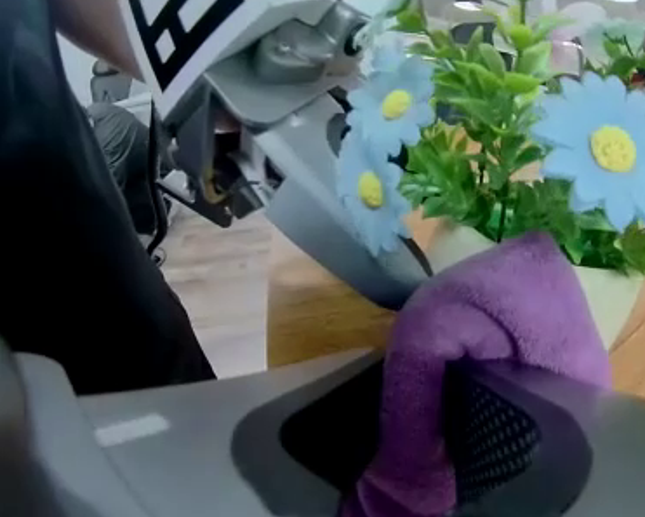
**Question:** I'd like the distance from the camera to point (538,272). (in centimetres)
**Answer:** 7.4 centimetres

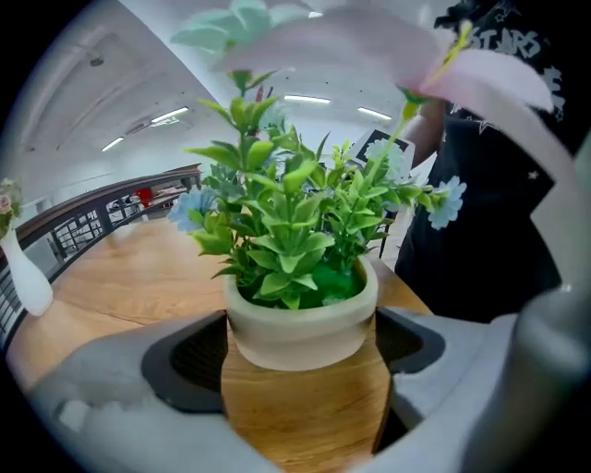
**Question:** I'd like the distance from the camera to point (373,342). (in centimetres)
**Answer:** 10.6 centimetres

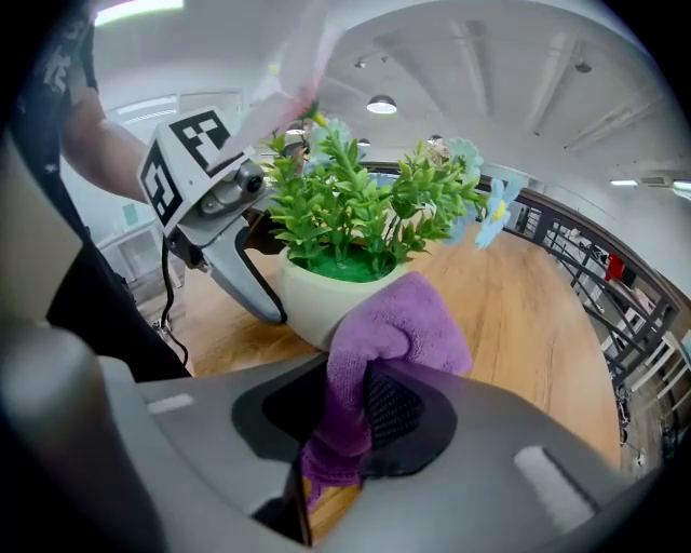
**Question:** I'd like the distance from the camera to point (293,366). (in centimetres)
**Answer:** 7.6 centimetres

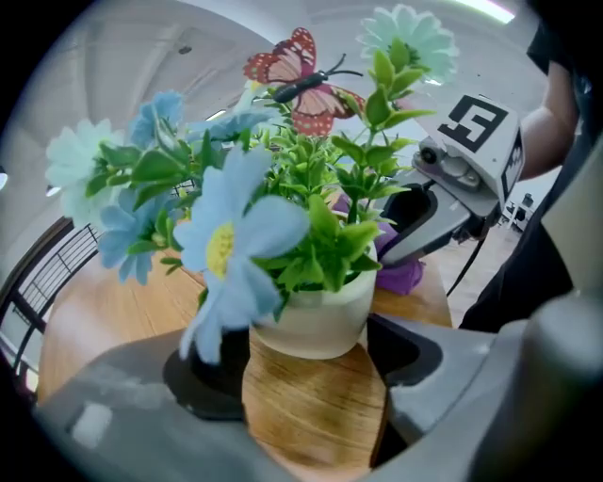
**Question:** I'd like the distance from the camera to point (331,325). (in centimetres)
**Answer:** 8.6 centimetres

